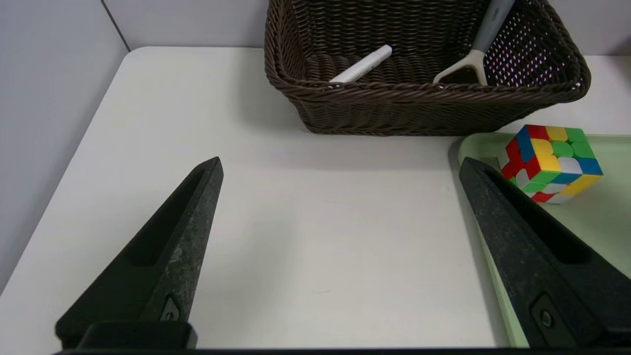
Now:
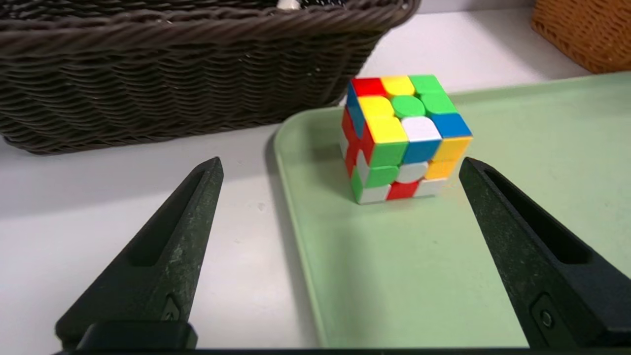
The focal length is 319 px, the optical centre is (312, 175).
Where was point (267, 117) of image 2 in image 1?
[452, 132]
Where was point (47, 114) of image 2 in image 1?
[346, 117]
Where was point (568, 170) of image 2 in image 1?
out of view
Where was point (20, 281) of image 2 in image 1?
[325, 204]
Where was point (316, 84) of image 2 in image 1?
[497, 120]
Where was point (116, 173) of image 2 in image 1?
[359, 152]
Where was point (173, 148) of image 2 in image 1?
[390, 142]
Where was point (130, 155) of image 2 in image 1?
[365, 142]
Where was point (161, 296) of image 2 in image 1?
on the gripper
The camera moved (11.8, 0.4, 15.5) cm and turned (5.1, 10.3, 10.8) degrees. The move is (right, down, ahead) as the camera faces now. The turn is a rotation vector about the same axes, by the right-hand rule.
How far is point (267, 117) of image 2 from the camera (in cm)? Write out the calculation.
Match in image 1: (452, 132)
Lens distortion: small
Corrected for the turn = (452, 132) rotated by (-5.1, -10.3, -10.8) degrees = (380, 144)
Shift in x = 380 − 267 = 113 px
Pixels from centre = 380 − 312 = 68 px
Depth = (focal length × move right − pixels from centre × move ahead) ÷ shift = (319 × 11.8 − 68 × 15.5) ÷ 113 = (3764.2 − 1054) ÷ 113 = 2710.2 ÷ 113 = 24.0 cm
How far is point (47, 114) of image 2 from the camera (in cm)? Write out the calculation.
Match in image 1: (346, 117)
Lens distortion: small
Corrected for the turn = (346, 117) rotated by (-5.1, -10.3, -10.8) degrees = (280, 146)
Shift in x = 280 − 47 = 233 px
Pixels from centre = 280 − 312 = -32 px
Depth = (focal length × move right − pixels from centre × move ahead) ÷ shift = (319 × 11.8 − (-32) × 15.5) ÷ 233 = (3764.2 − (-496)) ÷ 233 = 4260.2 ÷ 233 = 18.3 cm
